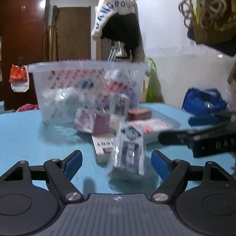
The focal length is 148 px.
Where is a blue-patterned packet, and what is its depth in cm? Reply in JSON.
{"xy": [129, 153], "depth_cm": 15.1}
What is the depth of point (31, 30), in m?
1.76
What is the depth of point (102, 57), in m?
2.76
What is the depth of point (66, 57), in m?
2.56
